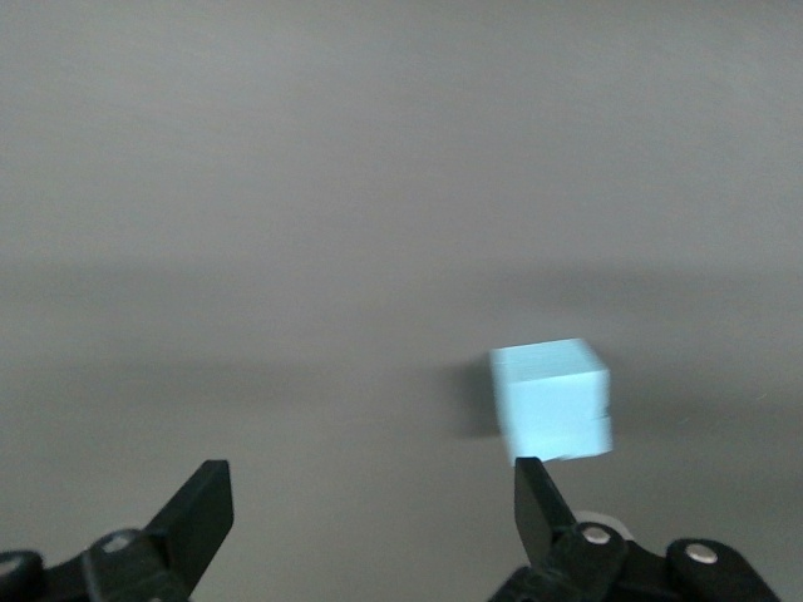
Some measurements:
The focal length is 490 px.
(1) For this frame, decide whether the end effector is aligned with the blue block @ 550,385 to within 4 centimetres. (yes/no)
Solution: no
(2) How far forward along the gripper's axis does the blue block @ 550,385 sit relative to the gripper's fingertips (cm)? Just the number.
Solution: 14.0
